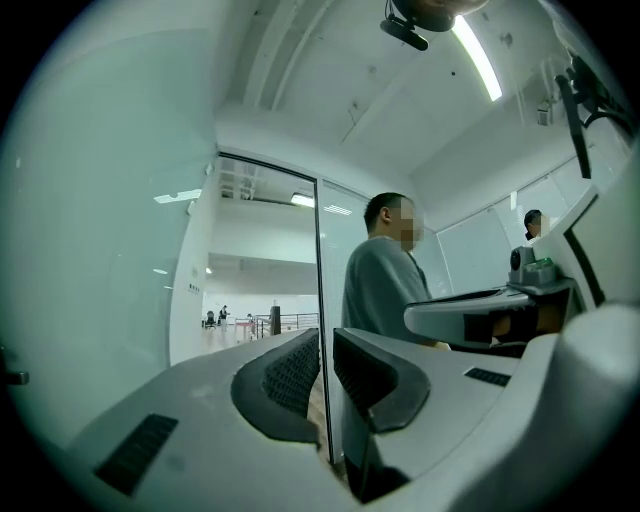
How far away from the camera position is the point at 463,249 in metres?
2.179

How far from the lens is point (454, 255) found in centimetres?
235.2

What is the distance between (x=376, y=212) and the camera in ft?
1.810

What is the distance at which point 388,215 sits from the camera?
516 millimetres

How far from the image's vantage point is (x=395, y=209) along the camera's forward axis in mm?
512

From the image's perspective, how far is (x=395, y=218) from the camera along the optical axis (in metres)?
0.508
